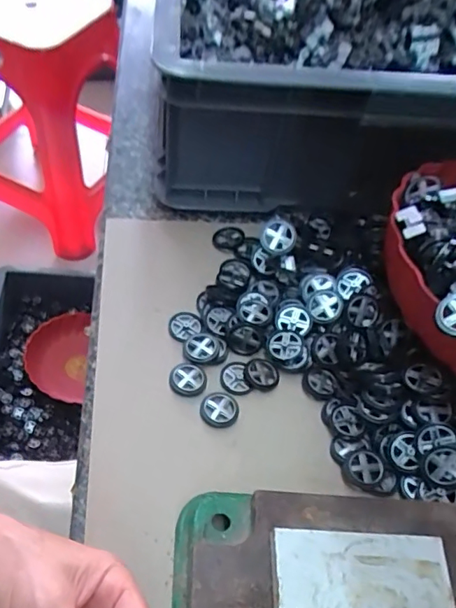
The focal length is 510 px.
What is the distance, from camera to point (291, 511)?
11.08 inches

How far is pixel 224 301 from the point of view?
416 millimetres

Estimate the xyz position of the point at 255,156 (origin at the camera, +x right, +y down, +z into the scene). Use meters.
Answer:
(0.019, -0.114, 0.470)

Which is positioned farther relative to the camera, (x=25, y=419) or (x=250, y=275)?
(x=25, y=419)

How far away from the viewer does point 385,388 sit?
362mm

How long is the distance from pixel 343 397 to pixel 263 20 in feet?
1.464

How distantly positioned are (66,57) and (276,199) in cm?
87.0

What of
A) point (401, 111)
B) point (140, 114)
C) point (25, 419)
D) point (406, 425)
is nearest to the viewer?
point (406, 425)

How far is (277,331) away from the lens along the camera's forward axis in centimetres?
40.3

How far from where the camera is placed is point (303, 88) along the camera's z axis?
41.6 centimetres

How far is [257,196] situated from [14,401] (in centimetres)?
78.2

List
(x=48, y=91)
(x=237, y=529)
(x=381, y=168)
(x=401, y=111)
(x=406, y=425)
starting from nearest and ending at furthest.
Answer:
(x=237, y=529)
(x=406, y=425)
(x=401, y=111)
(x=381, y=168)
(x=48, y=91)

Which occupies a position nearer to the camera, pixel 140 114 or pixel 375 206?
pixel 375 206

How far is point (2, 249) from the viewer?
1.398 metres

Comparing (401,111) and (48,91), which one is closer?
(401,111)

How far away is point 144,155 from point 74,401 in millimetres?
679

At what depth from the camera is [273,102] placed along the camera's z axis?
16.60 inches

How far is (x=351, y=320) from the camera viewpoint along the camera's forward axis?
409mm

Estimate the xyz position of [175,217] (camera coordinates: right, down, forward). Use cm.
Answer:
(-5.1, -7.2, 49.0)

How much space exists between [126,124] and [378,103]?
260mm

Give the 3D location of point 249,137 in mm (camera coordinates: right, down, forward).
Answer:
(13, -124, 453)

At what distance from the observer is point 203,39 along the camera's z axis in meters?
0.547

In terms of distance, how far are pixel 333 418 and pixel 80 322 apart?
92.9 centimetres
